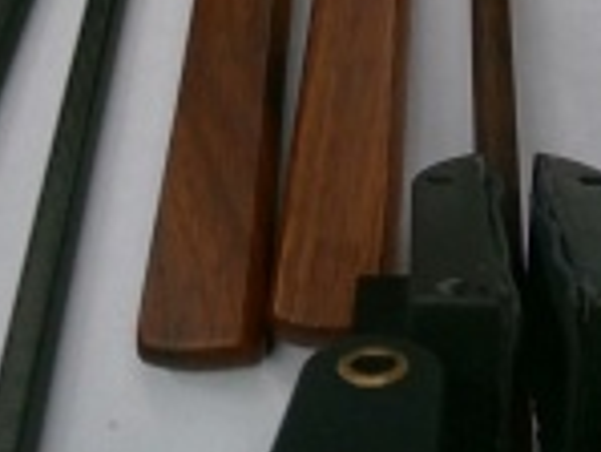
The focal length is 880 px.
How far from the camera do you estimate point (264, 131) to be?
12.1 cm

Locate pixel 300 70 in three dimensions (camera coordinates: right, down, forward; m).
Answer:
(0.000, -0.023, 0.132)

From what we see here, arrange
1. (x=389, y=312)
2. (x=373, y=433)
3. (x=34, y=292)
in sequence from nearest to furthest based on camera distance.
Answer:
1. (x=373, y=433)
2. (x=389, y=312)
3. (x=34, y=292)

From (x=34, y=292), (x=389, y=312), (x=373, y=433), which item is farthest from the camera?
(x=34, y=292)

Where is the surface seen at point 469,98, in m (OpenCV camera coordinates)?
(0.026, -0.019, 0.128)

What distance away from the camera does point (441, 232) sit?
0.263 feet

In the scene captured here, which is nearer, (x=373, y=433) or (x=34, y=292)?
(x=373, y=433)

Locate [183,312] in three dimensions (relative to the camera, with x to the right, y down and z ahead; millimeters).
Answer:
(-14, 11, 114)

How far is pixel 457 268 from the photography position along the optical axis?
0.074 meters

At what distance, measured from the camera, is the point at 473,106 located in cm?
12.8

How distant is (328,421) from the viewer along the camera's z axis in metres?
0.062

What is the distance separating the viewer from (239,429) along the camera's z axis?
117 millimetres

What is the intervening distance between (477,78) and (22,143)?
6.9cm

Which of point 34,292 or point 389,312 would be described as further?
point 34,292

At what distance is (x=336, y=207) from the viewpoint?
0.114 metres

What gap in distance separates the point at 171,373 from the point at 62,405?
0.015 meters

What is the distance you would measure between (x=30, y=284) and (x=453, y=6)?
7.4 centimetres

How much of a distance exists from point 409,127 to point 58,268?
5.3 cm

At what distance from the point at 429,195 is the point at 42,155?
71mm

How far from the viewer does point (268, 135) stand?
0.122 metres

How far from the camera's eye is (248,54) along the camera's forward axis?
0.125 meters

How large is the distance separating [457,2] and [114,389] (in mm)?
76
